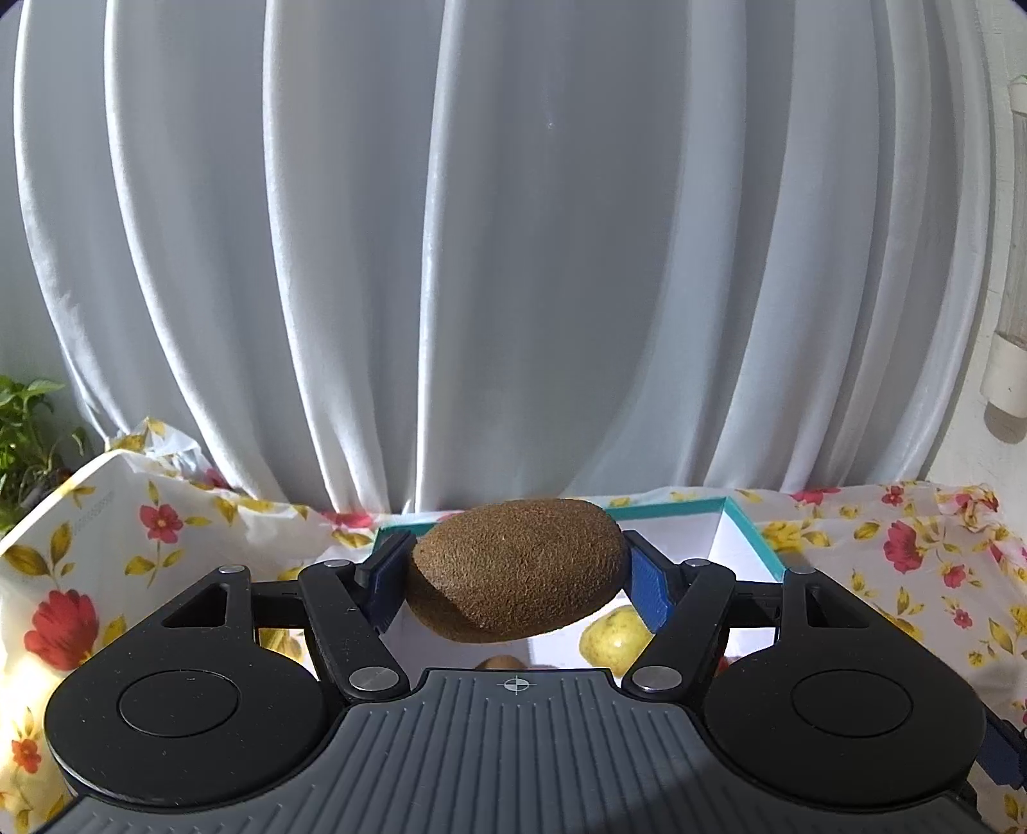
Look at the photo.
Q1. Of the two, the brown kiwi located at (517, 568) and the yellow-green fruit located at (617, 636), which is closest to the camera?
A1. The brown kiwi, it seems.

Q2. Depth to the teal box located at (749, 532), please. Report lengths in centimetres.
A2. It's 33.4 cm away.

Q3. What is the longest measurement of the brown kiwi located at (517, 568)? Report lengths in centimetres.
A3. Somewhere around 6.0 cm.

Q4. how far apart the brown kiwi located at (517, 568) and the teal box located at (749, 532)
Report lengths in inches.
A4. approx 11.2 in

